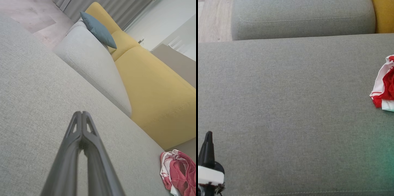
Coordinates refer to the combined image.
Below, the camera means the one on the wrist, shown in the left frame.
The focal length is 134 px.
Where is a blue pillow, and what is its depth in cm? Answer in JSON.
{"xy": [98, 30], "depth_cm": 155.1}
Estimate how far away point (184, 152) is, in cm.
78.7
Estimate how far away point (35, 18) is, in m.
1.572
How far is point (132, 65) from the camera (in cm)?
124.9
